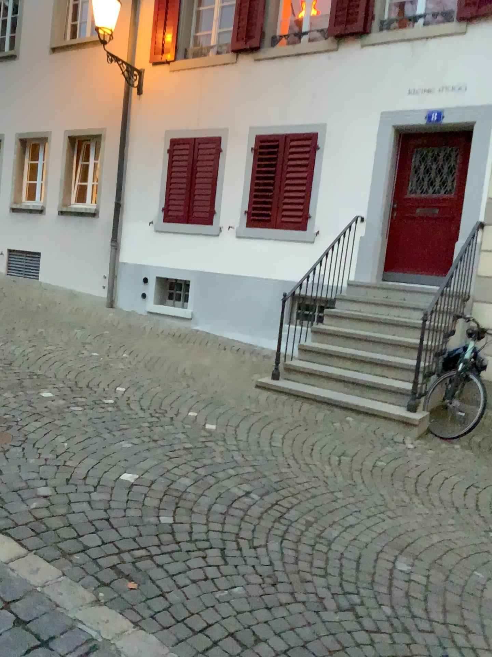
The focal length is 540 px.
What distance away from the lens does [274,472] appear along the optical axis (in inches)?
144

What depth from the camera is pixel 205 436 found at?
13.6 ft

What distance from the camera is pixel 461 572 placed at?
2799 millimetres

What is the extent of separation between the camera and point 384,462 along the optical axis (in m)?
4.22

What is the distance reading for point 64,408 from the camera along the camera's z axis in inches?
165

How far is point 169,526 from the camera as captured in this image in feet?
9.06

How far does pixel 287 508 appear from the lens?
3166 mm

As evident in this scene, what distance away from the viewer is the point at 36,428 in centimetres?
371

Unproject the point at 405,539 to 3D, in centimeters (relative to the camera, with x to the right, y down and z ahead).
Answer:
(89, 122, 304)

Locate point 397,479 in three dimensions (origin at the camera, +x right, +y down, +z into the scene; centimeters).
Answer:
(109, 113, 389)

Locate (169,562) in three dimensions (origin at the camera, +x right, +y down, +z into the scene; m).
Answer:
(-0.34, 1.09, 2.46)

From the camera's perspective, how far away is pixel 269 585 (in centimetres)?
242

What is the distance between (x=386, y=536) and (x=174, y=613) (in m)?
1.40

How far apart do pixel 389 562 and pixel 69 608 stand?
159 centimetres

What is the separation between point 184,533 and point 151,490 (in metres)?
0.47
